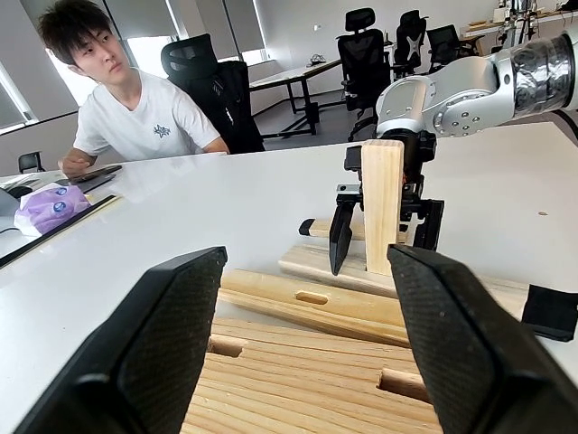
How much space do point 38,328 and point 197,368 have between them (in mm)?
375

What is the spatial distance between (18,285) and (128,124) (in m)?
0.80

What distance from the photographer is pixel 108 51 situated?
2.692ft

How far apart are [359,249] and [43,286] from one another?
45.0cm

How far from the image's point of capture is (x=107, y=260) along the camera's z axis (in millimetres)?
418

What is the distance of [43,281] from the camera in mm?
408

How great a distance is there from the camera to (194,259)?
0.08 m

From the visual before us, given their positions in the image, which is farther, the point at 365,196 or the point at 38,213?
the point at 38,213

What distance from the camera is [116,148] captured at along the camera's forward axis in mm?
1088

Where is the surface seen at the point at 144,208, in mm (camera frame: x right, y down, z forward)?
(-317, -55, 568)

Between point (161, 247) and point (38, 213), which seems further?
point (38, 213)

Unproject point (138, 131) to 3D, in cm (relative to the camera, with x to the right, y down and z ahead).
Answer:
(-59.8, -38.7, 102.8)

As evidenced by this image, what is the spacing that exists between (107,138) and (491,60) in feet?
4.05

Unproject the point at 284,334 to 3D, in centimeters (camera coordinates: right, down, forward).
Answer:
(-1.0, 7.5, 20.8)

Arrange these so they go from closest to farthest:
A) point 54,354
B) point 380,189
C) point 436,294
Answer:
point 436,294 < point 380,189 < point 54,354

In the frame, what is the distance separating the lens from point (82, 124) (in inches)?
40.94

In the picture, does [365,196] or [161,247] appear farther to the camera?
[161,247]

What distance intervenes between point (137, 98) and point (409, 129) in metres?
1.07

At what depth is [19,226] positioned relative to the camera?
571mm

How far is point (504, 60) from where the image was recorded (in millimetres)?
233

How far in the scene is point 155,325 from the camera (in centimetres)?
5.8

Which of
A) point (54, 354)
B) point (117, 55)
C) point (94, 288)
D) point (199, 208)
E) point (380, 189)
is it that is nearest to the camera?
point (380, 189)

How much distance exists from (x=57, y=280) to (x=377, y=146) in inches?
18.70
